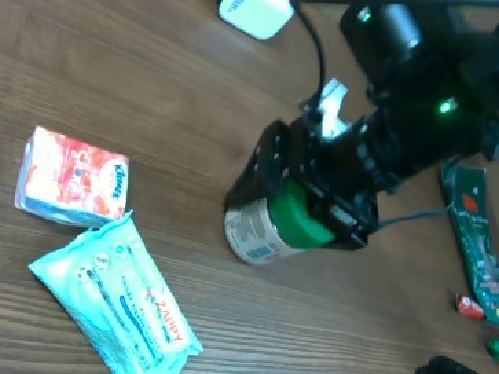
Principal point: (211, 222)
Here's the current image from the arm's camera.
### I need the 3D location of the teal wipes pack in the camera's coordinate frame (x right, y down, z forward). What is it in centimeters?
[-7.1, 3.5, 29.2]

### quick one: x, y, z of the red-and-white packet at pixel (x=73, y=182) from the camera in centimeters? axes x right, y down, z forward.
[-9.3, -2.7, 30.4]

